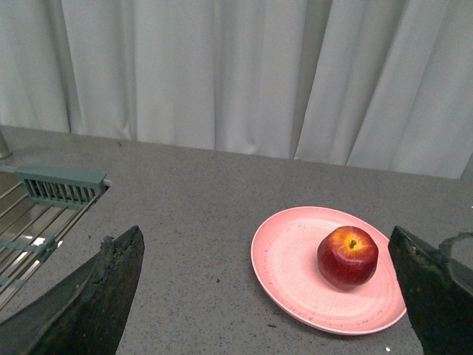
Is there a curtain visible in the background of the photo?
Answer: Yes, a curtain is visible in the background.
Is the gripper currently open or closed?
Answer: The gripper is open.
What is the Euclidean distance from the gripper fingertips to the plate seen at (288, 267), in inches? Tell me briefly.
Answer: My estimate: 14.2 inches.
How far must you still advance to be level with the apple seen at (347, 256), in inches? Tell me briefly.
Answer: Estimated 7.8 inches.
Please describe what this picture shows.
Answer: The picture shows a red apple on a pink plate on a grey surface, with a teal and metal rack at the left, a pale curtain behind, and two dark gripper fingers at the sides.
